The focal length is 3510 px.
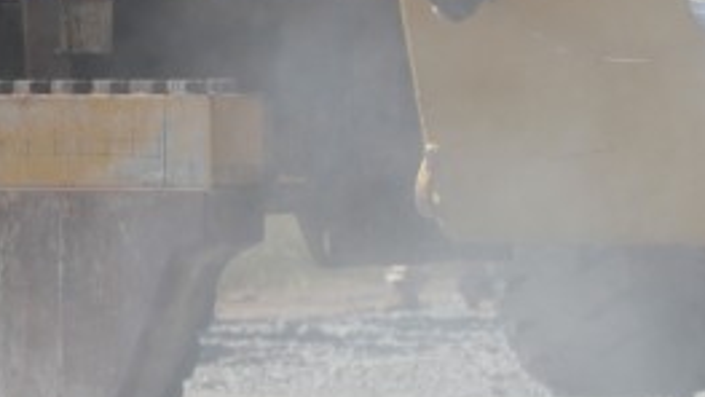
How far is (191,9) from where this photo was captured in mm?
7307

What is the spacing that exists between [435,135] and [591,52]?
0.38m

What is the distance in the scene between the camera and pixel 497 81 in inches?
264

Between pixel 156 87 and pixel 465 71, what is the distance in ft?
2.04

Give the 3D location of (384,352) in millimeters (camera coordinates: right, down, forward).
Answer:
(101, 483, 11029)

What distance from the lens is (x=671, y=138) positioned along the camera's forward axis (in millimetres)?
6625

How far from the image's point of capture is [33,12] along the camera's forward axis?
7235 mm

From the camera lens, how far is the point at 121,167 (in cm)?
678

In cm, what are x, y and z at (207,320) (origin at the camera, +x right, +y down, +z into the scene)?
(-29, 24, 702)

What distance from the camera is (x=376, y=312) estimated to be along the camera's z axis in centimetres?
1276

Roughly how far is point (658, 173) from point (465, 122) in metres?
0.39

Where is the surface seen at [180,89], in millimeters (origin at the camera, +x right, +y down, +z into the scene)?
(-330, -209, 6798)

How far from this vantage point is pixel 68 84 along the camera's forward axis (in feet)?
22.5

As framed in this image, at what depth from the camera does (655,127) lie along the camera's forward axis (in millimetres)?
6626

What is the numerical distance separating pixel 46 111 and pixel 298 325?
516 centimetres

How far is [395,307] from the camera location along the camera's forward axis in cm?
1298
